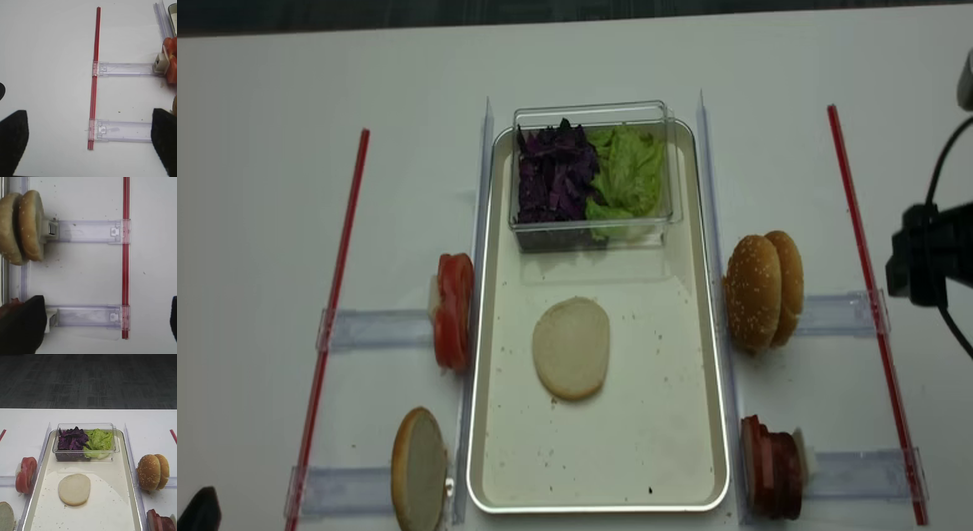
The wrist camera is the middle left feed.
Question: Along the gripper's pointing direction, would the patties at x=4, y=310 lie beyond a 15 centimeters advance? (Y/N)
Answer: N

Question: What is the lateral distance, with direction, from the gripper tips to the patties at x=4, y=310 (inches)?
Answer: About 5.3 inches left, I think.

